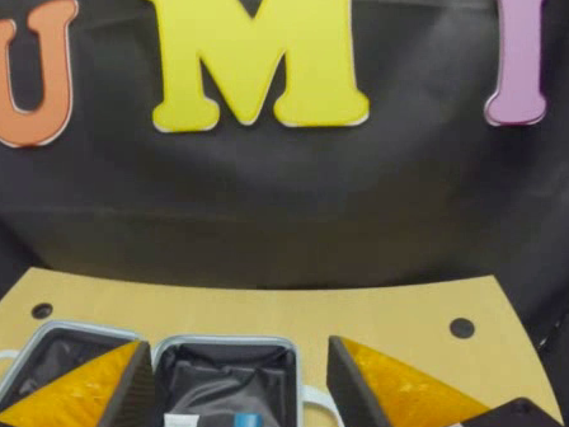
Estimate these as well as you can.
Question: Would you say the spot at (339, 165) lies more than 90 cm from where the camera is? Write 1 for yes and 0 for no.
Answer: 0

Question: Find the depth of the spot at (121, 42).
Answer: 62.7 cm

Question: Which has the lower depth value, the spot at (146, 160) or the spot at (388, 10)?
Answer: the spot at (388, 10)

